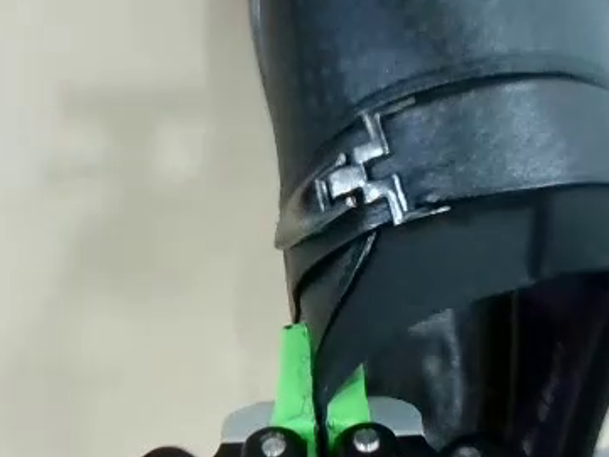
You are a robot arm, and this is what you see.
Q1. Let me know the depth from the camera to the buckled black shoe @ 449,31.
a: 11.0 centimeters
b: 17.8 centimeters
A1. a

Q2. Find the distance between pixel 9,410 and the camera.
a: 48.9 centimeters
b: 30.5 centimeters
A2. b

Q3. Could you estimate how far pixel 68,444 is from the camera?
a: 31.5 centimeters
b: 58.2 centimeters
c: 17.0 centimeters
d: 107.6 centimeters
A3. a

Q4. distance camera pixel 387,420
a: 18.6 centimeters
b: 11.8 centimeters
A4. b

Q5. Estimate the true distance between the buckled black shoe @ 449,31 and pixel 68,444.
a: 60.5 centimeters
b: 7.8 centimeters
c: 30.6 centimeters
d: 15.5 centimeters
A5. c

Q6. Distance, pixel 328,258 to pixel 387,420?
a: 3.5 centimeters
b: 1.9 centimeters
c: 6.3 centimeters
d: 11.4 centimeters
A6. a

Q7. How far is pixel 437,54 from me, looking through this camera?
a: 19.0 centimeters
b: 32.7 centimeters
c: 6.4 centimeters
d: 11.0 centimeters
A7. d

